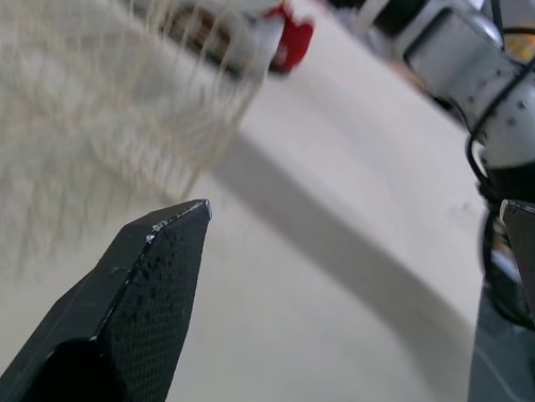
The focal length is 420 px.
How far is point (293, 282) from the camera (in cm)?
24.8
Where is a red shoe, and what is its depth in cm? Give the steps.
Location: (293, 45)
Opposite edges: (288, 8), (294, 69)
Span in the image = sqrt((294 - 288)**2 + (69 - 8)**2) = 61 px
True span ~ 6.1 cm
Distance = focal length * true span / span in the image = 420 * 6.1 / 61 = 42.0 cm
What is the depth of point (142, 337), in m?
0.066
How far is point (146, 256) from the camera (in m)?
0.068
